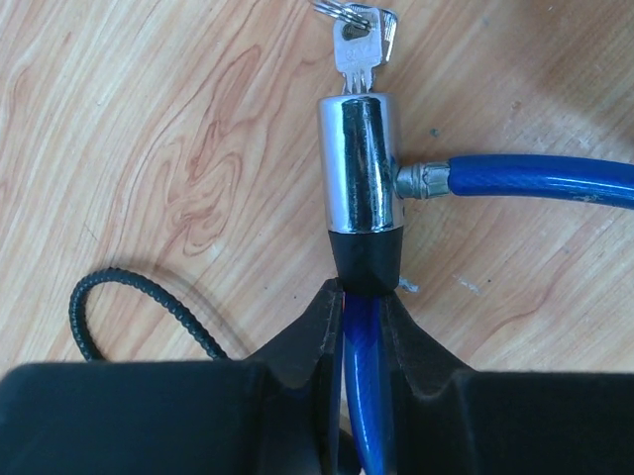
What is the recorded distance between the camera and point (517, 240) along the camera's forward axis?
13.4 cm

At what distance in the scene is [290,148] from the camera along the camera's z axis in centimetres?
15.3

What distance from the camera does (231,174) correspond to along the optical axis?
6.39 inches

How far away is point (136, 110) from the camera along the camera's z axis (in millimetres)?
170

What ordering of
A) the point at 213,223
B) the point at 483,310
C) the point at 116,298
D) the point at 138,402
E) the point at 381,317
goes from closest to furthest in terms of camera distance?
the point at 138,402 → the point at 381,317 → the point at 483,310 → the point at 213,223 → the point at 116,298

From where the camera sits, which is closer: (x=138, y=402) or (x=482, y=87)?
(x=138, y=402)

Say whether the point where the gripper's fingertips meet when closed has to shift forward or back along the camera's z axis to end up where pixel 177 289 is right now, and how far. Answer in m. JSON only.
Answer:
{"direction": "forward", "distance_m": 0.033}

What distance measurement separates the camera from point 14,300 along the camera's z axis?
213mm

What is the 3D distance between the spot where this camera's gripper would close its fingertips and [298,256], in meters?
0.029

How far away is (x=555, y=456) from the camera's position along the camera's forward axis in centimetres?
2.8

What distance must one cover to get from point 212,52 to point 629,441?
0.160m

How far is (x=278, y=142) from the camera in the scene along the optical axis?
0.503ft

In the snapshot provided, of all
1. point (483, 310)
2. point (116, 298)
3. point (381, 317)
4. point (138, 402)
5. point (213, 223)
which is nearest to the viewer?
point (138, 402)

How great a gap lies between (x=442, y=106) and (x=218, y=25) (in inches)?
3.22

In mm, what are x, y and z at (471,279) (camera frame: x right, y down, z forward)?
(53, 14, 141)

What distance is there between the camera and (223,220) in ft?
0.549

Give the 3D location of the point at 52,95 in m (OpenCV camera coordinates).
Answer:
(-0.104, -0.056, 0.180)

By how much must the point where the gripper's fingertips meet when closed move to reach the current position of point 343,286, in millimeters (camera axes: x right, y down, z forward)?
(-8, -5, -13)

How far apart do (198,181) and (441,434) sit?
0.469ft

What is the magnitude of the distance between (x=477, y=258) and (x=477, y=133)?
0.041 meters

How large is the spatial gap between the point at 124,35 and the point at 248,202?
7.6 centimetres

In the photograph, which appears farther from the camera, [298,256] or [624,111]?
[298,256]

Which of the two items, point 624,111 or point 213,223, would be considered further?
point 213,223

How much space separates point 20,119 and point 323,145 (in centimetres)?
13.7

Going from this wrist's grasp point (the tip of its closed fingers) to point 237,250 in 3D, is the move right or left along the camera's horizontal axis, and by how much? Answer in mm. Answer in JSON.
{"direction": "left", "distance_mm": 46}

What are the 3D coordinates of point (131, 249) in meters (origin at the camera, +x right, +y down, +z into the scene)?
(-0.076, 0.005, 0.185)

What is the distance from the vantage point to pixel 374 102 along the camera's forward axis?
12.1 cm
